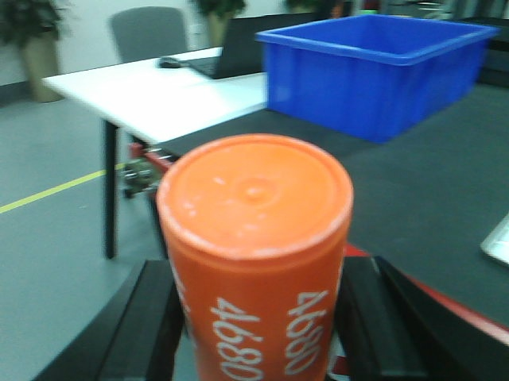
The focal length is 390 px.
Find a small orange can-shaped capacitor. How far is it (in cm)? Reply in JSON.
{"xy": [254, 230], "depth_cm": 8.4}
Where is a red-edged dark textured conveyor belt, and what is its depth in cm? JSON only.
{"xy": [429, 175], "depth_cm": 69.7}
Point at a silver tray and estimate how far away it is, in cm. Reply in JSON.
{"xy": [499, 238], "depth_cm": 53.5}
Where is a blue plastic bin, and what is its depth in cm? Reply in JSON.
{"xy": [374, 71], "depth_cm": 73.2}
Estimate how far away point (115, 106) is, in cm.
106.8
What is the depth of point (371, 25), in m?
1.14
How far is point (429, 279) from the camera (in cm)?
46.2
